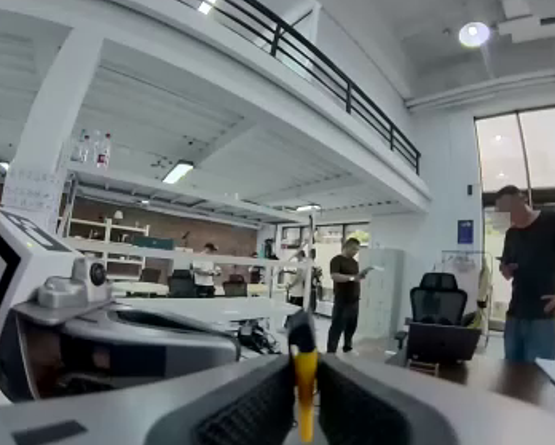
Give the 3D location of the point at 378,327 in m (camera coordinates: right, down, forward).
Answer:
(1.910, 2.034, 4.108)

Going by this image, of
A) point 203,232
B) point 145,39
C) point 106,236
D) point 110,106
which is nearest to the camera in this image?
point 145,39

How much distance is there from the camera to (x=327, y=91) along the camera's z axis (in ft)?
9.38

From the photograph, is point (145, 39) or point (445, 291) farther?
point (445, 291)

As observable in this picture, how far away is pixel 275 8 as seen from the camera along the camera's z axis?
3.21m

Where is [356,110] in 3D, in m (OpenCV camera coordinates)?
(1.055, -1.555, 3.035)

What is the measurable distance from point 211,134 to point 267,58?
52.67 inches

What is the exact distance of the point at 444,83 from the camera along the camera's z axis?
4.08m

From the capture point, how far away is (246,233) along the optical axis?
7.14 m

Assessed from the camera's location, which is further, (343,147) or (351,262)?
(351,262)

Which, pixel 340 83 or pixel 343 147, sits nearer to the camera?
pixel 343 147

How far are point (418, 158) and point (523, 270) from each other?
4.15m

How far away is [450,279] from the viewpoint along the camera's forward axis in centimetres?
179.5

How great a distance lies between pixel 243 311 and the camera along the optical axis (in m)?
2.01

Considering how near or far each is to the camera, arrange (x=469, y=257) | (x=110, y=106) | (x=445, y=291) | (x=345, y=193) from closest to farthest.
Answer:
(x=445, y=291)
(x=110, y=106)
(x=469, y=257)
(x=345, y=193)

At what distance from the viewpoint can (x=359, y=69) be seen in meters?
3.49

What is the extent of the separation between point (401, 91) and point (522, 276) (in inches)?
182.87

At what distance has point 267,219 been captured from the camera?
99.97 inches

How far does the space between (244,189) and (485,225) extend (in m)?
4.79

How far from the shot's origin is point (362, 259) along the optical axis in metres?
4.61

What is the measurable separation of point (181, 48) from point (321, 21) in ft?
8.71

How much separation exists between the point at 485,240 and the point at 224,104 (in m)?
4.79

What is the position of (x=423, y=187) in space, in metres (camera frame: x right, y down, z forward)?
(2.581, -0.650, 3.790)
